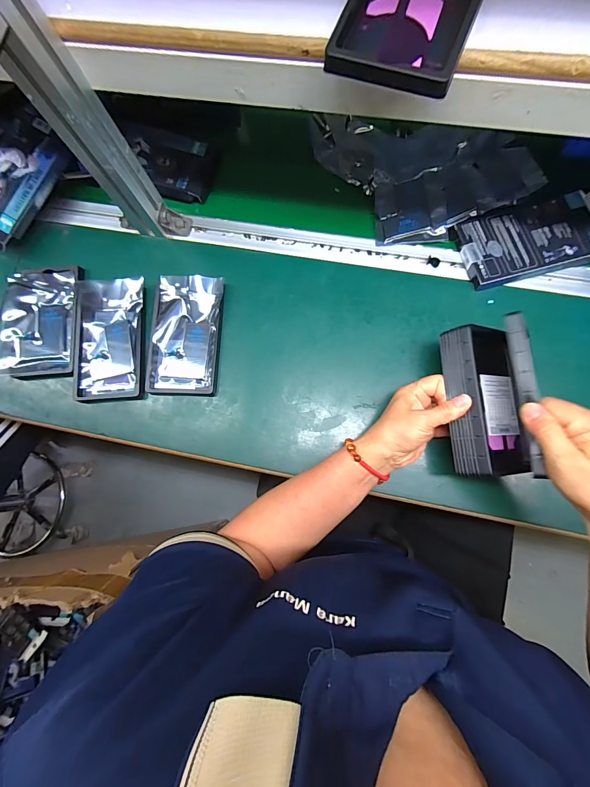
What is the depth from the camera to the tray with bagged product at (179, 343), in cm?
46.6
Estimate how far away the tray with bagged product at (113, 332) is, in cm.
47.1
